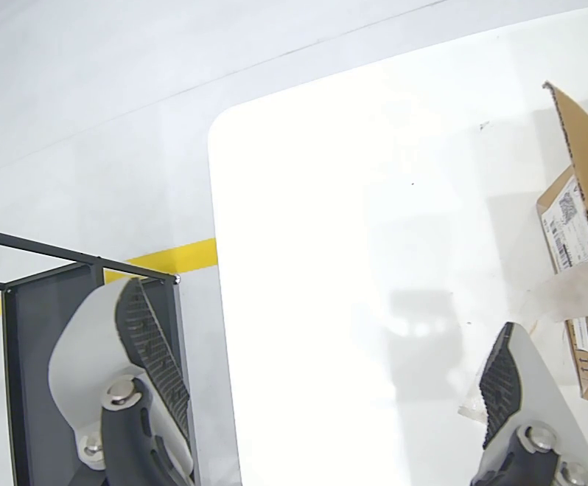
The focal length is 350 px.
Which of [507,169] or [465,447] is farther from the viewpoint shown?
[507,169]

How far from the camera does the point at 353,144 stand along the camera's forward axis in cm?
50.8

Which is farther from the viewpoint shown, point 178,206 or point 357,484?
point 178,206

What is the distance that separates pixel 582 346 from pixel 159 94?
5.177 feet

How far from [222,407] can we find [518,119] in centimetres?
107.0

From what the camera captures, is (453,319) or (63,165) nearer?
(453,319)

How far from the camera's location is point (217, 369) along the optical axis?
1130 mm

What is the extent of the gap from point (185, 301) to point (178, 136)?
626 mm

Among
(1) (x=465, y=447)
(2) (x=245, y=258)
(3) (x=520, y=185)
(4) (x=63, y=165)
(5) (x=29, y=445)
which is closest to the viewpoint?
(1) (x=465, y=447)

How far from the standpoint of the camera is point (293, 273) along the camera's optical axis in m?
0.486

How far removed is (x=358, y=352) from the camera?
1.425 feet

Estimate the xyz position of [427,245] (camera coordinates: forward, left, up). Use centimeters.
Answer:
(44.5, -16.9, -0.3)

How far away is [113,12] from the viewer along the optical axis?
1693 millimetres

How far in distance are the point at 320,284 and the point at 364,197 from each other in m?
0.131

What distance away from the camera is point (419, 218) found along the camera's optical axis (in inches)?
17.99

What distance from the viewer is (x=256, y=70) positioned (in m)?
1.382

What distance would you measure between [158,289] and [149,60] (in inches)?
38.37

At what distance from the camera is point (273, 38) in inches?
55.07

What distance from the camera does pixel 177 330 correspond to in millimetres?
1184

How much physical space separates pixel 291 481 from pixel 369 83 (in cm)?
55.0

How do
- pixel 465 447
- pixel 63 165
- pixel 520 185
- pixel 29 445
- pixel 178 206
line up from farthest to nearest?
pixel 63 165 > pixel 178 206 > pixel 29 445 > pixel 520 185 > pixel 465 447

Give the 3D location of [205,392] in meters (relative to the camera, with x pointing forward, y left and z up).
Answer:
(1.121, 0.296, -0.491)

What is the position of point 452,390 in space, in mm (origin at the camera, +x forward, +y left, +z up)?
(390, -189, -173)
